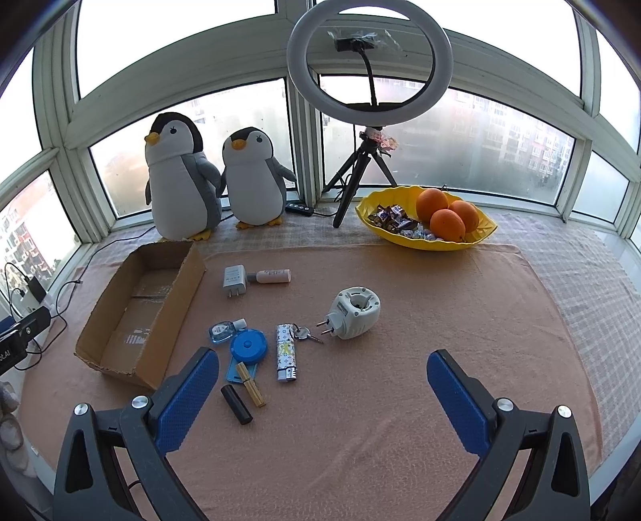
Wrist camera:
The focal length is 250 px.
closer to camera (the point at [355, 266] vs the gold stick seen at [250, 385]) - the gold stick seen at [250, 385]
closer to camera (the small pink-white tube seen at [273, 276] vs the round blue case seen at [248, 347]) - the round blue case
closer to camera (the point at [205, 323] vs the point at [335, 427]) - the point at [335, 427]
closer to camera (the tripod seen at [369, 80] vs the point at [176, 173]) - the tripod seen at [369, 80]
